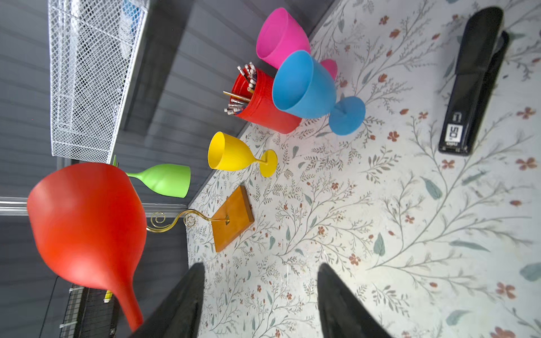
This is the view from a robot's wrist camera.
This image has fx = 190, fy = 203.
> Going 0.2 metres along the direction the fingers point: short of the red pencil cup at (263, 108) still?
yes
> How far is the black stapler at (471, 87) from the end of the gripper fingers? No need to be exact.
12 inches
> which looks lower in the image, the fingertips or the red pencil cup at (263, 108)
the fingertips
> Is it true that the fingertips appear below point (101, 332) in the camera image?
no
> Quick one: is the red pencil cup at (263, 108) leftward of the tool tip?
no
